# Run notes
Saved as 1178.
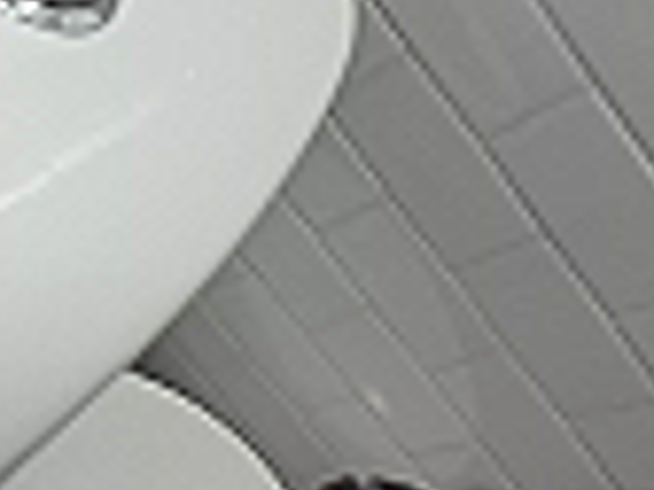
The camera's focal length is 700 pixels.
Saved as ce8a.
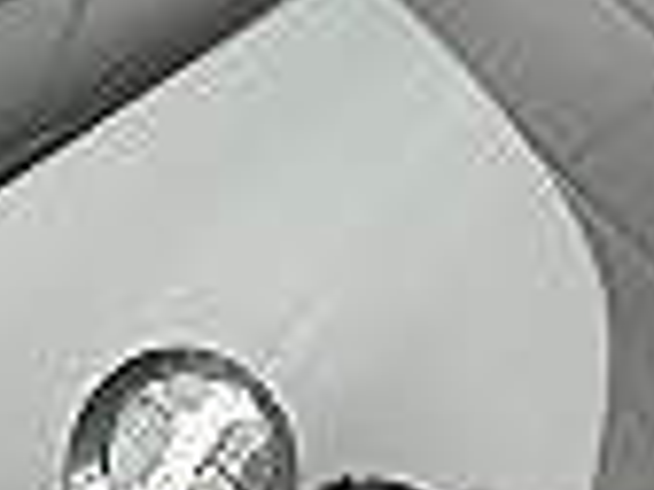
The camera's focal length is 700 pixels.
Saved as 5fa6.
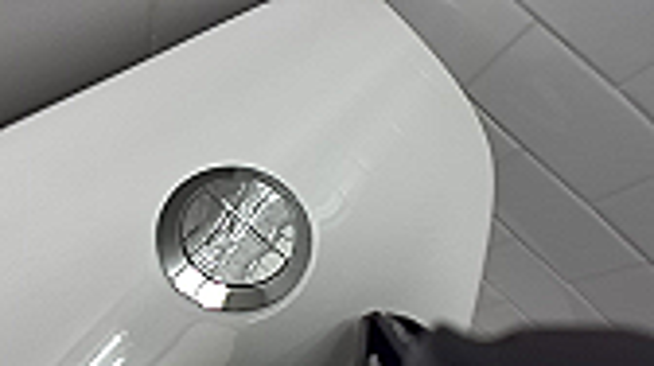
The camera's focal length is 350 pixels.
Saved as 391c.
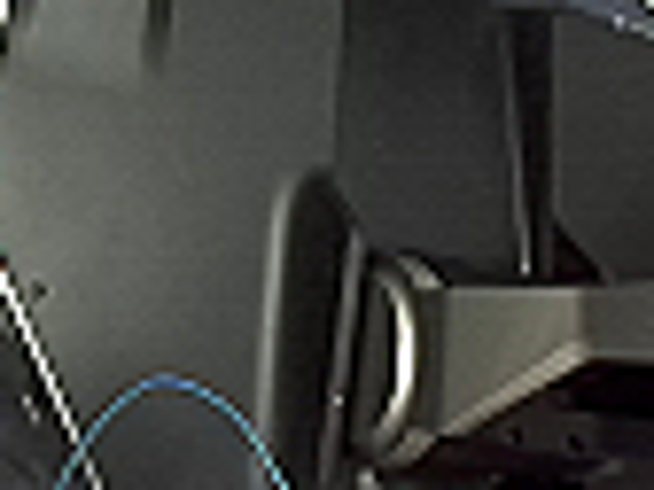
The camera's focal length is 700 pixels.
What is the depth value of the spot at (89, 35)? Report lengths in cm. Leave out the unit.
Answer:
41.9
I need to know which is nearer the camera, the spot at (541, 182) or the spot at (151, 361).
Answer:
spot at (151, 361)
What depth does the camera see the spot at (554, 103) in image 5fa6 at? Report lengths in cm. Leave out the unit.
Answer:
29.6
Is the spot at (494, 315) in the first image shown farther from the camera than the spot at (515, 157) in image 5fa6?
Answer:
Yes.
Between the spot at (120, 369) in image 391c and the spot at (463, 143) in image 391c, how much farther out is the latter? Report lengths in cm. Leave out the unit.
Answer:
17.8
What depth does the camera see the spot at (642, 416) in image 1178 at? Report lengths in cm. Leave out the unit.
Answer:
54.1
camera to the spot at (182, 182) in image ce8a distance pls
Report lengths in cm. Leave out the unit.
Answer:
30.2
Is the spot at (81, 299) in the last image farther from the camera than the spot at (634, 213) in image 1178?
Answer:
No.
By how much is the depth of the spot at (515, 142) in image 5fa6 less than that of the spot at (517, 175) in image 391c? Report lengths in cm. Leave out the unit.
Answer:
26.4
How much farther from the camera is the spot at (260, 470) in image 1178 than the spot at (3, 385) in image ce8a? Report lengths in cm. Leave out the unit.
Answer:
44.3
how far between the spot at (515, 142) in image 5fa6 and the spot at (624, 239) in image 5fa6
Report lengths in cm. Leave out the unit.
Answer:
13.2
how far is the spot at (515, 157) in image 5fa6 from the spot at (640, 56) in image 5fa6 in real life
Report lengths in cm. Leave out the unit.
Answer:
11.4
